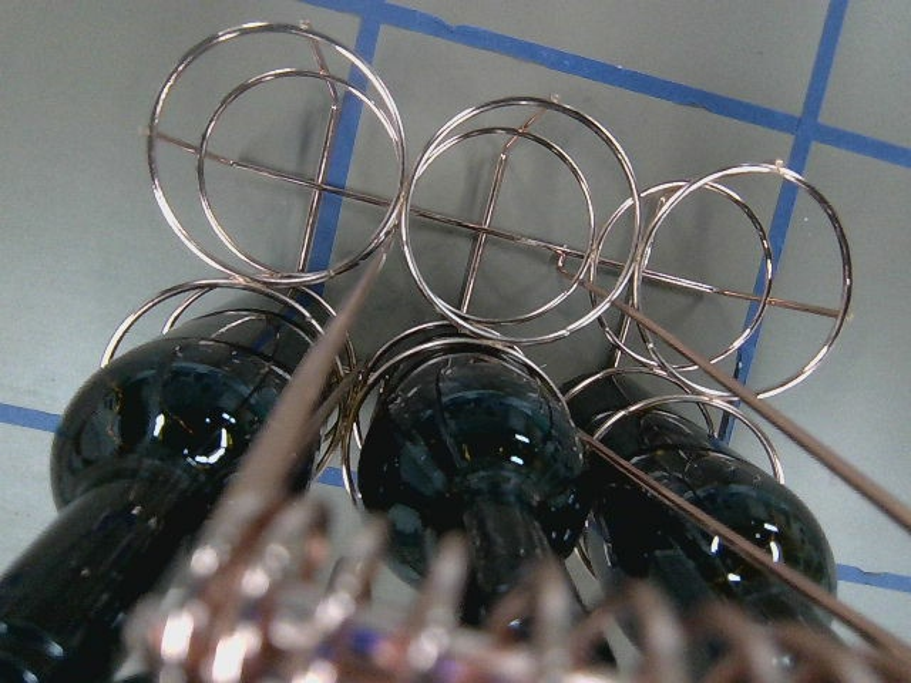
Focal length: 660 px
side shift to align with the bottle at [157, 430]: Left by 3.5 inches.
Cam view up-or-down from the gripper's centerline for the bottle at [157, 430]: Up.
